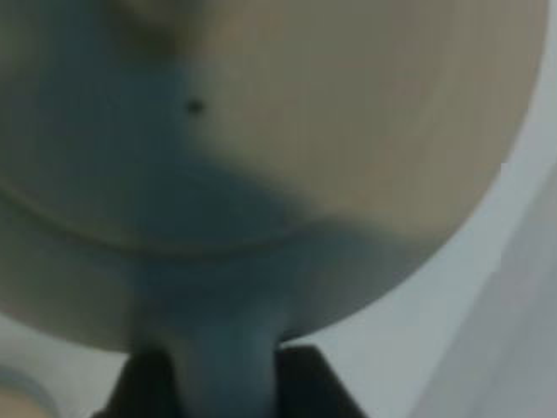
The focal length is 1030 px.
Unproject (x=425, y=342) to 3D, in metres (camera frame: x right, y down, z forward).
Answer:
(0.059, 0.054, 0.438)

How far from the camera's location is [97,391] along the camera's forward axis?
329 millimetres

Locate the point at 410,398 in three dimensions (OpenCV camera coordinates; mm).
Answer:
(55, 80, 453)

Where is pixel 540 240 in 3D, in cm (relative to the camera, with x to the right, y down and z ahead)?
(10.9, 1.3, 44.9)

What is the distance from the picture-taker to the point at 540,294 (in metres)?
0.467

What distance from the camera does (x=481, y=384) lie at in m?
0.482

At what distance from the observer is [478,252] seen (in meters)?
0.426

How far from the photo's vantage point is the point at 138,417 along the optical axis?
99 millimetres

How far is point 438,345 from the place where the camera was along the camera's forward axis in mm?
445

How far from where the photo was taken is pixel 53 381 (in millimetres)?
309

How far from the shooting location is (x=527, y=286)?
0.461m

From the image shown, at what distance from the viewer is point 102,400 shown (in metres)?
0.333
